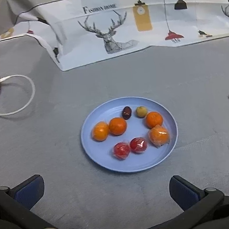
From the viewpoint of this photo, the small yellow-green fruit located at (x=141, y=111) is 425 mm away.
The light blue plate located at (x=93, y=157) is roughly 199 mm across.
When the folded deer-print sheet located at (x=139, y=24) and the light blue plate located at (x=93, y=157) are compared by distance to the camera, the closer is the light blue plate.
